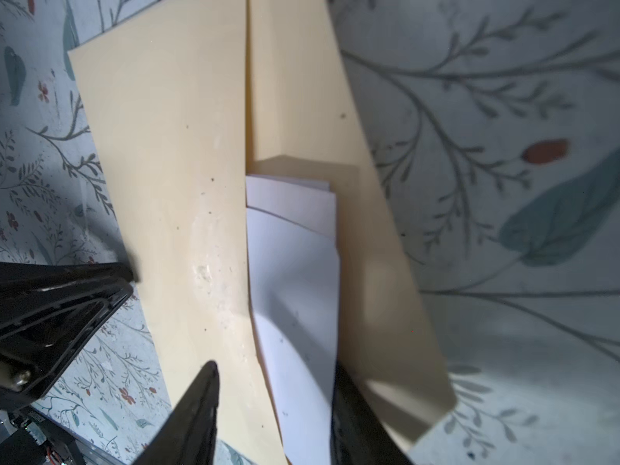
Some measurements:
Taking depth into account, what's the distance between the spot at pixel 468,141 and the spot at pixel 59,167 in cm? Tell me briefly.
Roughly 20.5 cm in a straight line.

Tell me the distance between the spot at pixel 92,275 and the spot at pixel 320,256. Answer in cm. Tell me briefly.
About 13.1 cm apart.

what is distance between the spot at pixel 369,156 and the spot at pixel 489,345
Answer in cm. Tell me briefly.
About 6.9 cm.

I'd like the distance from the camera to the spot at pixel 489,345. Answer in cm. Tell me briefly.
It's 9.4 cm away.

